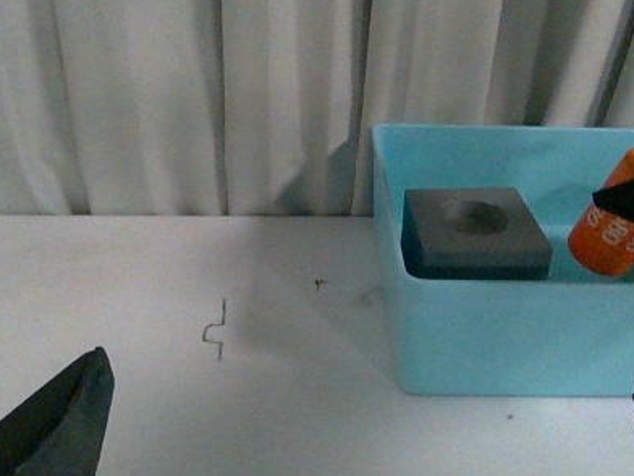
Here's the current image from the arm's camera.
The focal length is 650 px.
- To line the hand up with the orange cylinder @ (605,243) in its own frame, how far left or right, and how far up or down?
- Right by 19.7 cm and down by 16.1 cm.
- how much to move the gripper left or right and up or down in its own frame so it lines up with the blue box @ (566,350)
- Right by 16.2 cm and down by 20.9 cm.
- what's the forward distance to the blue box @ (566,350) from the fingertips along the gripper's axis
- 23.9 cm.
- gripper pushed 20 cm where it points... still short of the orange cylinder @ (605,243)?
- Yes.
